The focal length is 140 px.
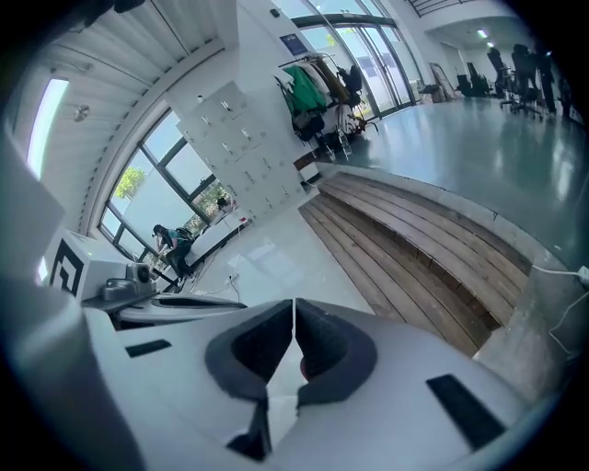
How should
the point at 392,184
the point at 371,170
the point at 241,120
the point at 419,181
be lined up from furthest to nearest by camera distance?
the point at 241,120 → the point at 371,170 → the point at 392,184 → the point at 419,181

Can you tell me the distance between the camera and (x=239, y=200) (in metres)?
1.92

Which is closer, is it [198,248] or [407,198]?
[407,198]

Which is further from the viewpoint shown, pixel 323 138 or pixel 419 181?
pixel 323 138

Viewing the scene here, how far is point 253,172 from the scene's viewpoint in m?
1.77

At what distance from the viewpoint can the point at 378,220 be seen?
31.63 inches

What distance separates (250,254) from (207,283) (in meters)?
0.90

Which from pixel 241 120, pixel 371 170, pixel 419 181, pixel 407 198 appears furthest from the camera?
pixel 241 120

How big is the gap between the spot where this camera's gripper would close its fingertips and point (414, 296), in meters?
0.73

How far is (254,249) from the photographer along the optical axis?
1799 millimetres

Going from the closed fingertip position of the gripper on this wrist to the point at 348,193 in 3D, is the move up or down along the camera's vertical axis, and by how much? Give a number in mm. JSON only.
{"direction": "up", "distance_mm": 416}

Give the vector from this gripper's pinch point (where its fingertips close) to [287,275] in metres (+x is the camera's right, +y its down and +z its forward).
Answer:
(-0.047, 0.308, 1.064)

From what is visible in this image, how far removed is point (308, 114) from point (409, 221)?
1.95 m

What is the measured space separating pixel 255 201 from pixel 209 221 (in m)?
1.34

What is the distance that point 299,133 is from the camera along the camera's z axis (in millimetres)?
1836

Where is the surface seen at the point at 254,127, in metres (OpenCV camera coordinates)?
(-0.501, -1.356, 1.484)

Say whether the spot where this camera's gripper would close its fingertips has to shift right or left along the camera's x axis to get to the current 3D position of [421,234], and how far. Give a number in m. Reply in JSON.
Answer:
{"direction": "right", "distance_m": 0.669}

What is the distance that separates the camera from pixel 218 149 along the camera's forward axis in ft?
4.95

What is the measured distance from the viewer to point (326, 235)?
1115mm

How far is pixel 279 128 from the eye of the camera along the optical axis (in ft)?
6.25

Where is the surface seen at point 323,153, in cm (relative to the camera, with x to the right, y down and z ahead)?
(51.8, -141.0, 220.5)

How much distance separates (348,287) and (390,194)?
72.9 cm

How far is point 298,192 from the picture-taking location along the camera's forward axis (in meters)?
2.07

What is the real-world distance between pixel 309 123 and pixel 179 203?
9.094ft

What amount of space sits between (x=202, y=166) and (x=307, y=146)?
1938 mm

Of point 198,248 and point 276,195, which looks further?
point 198,248

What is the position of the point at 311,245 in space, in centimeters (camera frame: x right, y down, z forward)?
(16.5, 10.6, 128.1)
